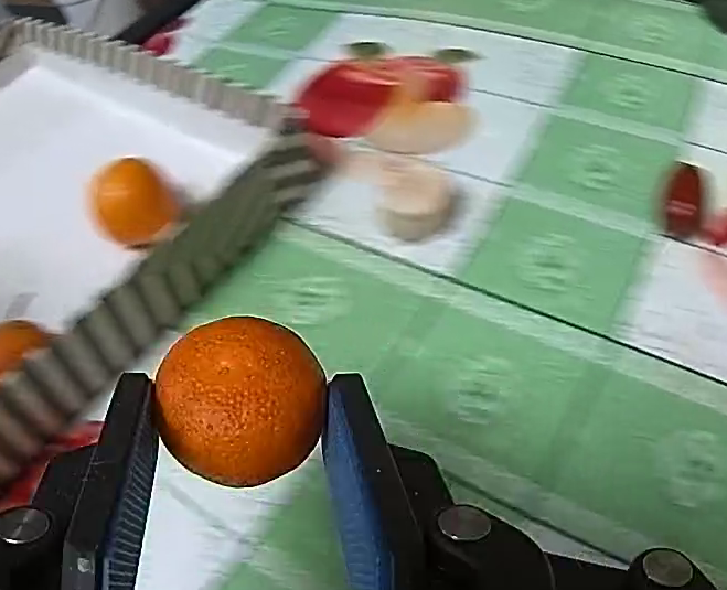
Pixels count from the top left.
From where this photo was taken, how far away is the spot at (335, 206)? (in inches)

Maybe 10.1 inches.

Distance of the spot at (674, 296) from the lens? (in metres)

The spot at (674, 296) sits about 0.202 metres away.

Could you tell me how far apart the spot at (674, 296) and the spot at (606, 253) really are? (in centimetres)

~2.9 centimetres

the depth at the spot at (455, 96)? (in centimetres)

28.4 centimetres.

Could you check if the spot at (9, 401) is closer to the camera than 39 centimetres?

Yes.

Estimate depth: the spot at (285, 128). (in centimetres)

Its depth is about 24.0 centimetres.

